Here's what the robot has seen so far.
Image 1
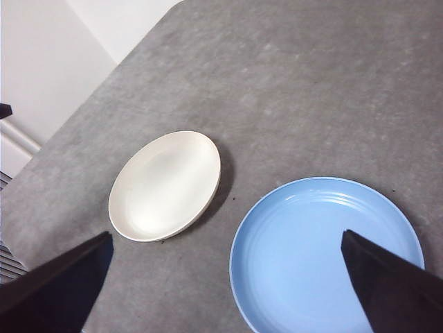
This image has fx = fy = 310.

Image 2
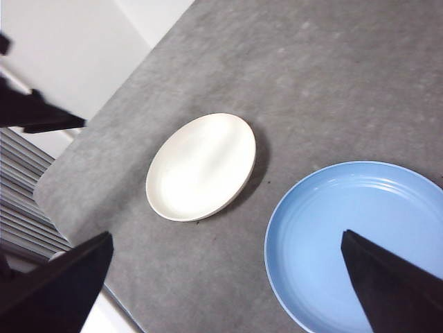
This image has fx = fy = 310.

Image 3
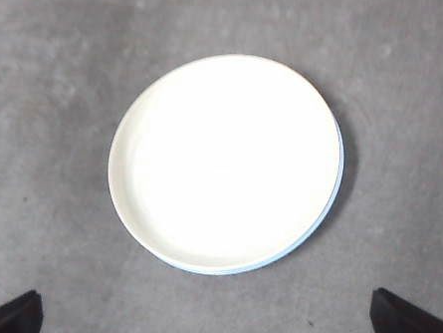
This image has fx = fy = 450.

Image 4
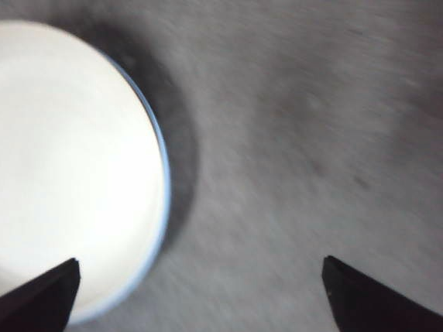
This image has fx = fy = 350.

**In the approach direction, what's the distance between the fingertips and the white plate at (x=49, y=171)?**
0.133 m

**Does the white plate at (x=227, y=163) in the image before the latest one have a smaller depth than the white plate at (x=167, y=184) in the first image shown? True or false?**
True

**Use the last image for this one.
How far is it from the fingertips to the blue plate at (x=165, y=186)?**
0.104 m

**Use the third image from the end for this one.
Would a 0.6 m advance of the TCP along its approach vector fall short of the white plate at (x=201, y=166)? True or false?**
False

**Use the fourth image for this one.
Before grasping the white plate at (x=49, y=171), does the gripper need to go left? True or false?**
True

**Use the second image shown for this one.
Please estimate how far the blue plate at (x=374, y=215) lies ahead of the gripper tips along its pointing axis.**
0.200 m

